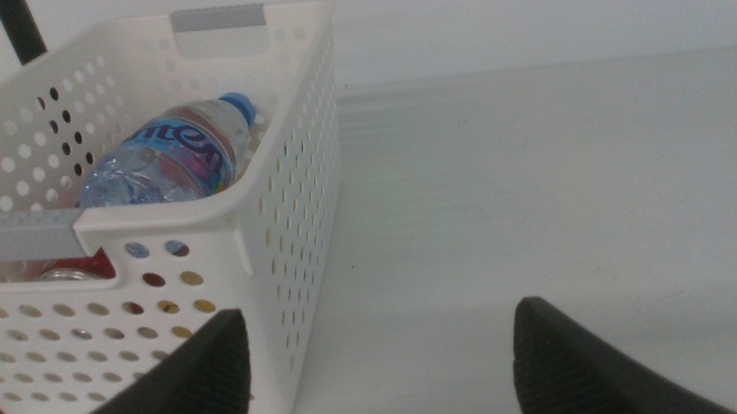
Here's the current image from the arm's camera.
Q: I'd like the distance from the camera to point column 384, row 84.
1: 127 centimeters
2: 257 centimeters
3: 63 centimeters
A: 3
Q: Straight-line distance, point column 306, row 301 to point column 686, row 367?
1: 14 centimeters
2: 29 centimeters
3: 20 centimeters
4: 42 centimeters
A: 3
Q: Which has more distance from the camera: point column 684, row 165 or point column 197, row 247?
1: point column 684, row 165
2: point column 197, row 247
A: 1
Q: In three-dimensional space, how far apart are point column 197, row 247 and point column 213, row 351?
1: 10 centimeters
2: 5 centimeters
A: 1
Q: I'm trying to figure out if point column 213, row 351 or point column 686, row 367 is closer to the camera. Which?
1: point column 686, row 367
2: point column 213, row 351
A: 2
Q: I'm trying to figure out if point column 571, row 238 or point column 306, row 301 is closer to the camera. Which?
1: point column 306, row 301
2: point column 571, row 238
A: 1
